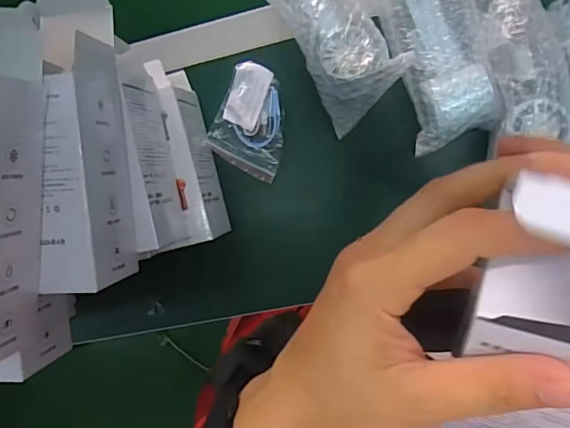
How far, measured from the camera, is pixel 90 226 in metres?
0.35

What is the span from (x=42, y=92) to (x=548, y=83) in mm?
411

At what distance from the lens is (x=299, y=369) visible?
20.9 centimetres

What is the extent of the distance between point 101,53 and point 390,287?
309 mm

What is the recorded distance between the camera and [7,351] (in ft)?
1.11

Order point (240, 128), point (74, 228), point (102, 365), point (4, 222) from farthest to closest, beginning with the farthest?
point (102, 365) → point (240, 128) → point (74, 228) → point (4, 222)

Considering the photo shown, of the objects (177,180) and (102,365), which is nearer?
(177,180)

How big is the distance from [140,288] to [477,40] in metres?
0.46

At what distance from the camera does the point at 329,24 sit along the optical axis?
17.63 inches

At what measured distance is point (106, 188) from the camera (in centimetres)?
37.5

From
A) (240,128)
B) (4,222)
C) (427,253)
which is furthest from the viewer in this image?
(240,128)

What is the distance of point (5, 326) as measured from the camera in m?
0.33

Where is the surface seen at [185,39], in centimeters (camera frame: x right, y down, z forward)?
(-10.6, -18.5, 50.4)

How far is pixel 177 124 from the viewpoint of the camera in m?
0.48

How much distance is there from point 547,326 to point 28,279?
33.7 centimetres

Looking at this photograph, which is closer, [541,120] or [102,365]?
[541,120]

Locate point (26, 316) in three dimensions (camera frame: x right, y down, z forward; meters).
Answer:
(-0.195, 0.077, 0.357)

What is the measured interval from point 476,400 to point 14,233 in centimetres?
30.5

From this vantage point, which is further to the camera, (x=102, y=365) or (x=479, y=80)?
(x=102, y=365)

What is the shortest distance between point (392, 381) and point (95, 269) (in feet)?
0.84

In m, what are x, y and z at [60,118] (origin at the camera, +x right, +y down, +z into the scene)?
(-0.163, -0.069, 0.343)

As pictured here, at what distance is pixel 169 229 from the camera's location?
18.88 inches

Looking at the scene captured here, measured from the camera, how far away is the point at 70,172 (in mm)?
351
